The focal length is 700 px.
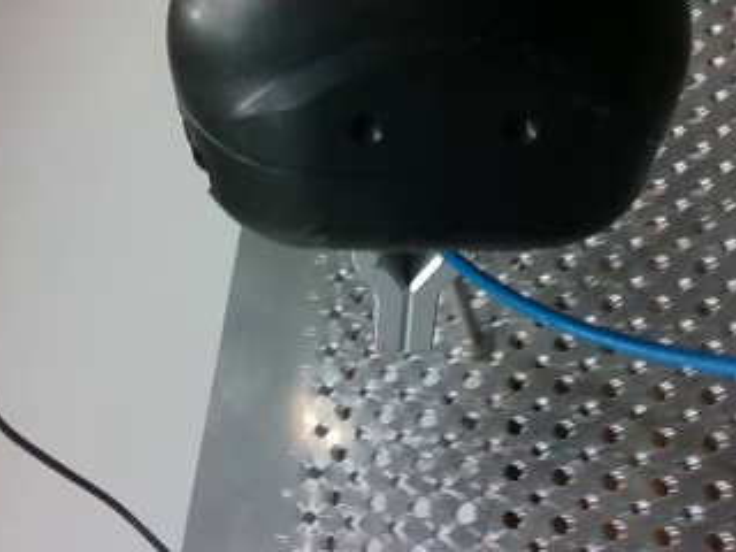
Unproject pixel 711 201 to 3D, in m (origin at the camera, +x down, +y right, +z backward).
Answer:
(-0.035, 0.160, -0.332)

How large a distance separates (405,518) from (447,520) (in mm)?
19

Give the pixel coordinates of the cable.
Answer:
(601, 341)

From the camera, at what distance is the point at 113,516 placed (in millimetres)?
355

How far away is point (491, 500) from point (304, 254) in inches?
6.13

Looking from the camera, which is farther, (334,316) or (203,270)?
(203,270)

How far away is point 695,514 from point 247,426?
0.203 metres

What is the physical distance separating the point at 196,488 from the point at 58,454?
9.3cm

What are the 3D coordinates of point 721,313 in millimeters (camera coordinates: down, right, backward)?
(17, 155, -311)

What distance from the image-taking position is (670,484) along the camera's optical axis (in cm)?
29.3

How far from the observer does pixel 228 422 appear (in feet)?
1.140

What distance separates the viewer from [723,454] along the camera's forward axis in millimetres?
292

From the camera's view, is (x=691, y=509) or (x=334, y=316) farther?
(x=334, y=316)

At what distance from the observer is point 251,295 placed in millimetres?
370

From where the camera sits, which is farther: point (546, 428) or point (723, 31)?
point (723, 31)

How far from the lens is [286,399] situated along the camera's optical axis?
0.345m

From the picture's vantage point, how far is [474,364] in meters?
0.329

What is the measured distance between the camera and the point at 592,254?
0.335 metres
